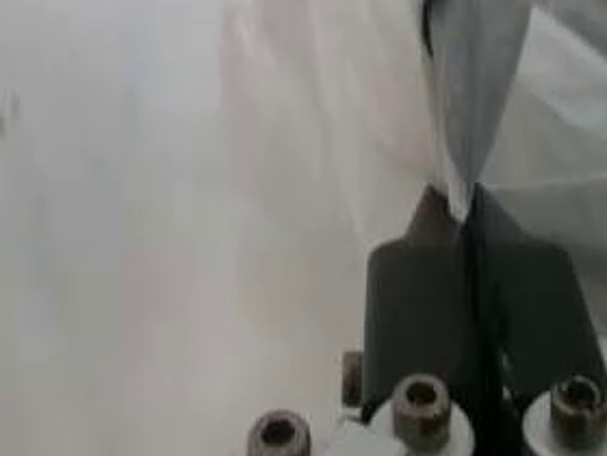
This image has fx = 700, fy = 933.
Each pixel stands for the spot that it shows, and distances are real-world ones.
Measured point to point, the spot at pixel (20,370) and the spot at pixel (1,359) are 0.014 m apart.
The spot at pixel (1,359) sits 0.449 m from the camera.
Going straight from the spot at pixel (74,383) to the spot at pixel (124,83) covers 0.153 m.
From the look of it, the spot at pixel (74,383) is 0.488 m from the camera.
The distance between the lens and the spot at pixel (124,83) is 0.456 m.
The spot at pixel (128,127) appears at a camera distance of 0.465 m.
